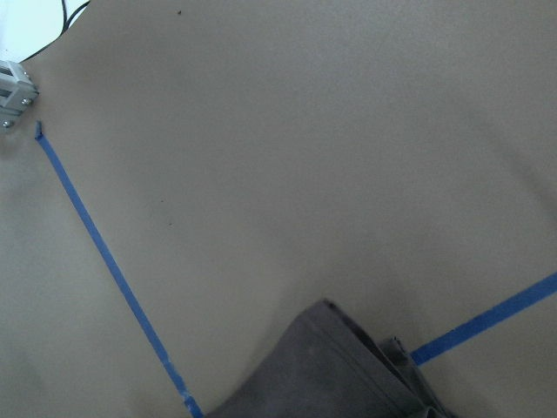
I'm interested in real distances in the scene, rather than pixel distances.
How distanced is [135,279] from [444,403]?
260 millimetres

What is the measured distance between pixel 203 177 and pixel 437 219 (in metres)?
0.181

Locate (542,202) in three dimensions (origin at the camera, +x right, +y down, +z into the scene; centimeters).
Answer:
(15.9, -0.3, 24.3)

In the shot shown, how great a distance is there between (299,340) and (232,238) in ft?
0.304

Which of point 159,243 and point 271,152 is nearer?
point 271,152

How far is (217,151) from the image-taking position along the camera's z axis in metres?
0.323

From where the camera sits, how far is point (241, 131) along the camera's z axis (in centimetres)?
31.5

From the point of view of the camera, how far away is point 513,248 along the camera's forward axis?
0.248 meters

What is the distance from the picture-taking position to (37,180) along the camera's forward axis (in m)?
0.395

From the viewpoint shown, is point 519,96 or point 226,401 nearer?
point 519,96

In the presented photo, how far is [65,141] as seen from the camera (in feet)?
1.249

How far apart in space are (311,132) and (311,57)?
0.055m

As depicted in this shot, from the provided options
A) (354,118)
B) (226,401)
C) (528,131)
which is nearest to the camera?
(528,131)

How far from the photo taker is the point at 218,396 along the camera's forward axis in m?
0.323

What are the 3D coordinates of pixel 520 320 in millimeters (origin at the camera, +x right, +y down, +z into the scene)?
(148, 69, 247)

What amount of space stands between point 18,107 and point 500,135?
0.416m

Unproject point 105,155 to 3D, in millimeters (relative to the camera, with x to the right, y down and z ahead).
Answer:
(-157, -47, 364)

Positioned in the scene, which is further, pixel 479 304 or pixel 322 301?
pixel 322 301

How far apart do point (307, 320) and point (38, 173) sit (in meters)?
0.300

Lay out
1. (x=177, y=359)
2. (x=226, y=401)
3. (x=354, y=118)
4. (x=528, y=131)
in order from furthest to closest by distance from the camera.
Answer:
(x=177, y=359)
(x=226, y=401)
(x=354, y=118)
(x=528, y=131)

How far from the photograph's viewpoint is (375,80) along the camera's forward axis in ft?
0.913

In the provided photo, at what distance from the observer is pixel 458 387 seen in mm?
260

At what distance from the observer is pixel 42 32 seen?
0.392 m
